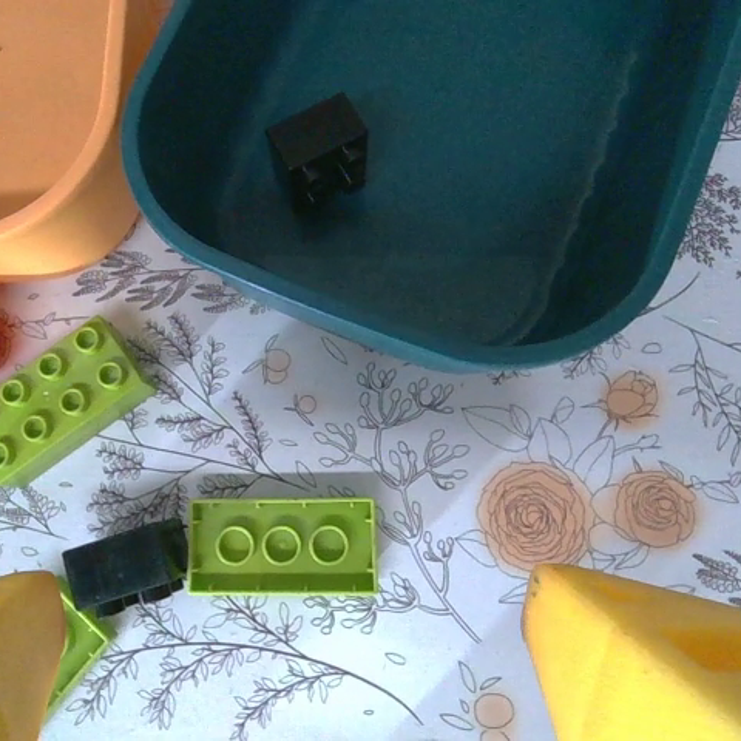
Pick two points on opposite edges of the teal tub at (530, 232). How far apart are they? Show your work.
Real span ≈ 16.0 cm
Edges: (130, 186), (701, 186)
Apparent span = 701 - 130 = 571 px
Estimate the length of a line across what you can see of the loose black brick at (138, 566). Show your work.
Real span ≈ 3.8 cm
Edges: (70, 588), (185, 552)
Apparent span = √((185 - 70)² + (588 - 552)²) = 121 px
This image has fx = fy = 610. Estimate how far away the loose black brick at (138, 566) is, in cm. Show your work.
Distance from the camera = focal length × real span / apparent span = 610 × 3.8 / 121 = 19.2 cm
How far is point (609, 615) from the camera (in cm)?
7.2
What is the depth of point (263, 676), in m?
0.207
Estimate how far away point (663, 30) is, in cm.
23.6
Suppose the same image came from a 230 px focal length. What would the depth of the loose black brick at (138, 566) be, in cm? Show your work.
Distance from the camera = focal length × real span / apparent span = 230 × 3.8 / 121 = 7.2 cm
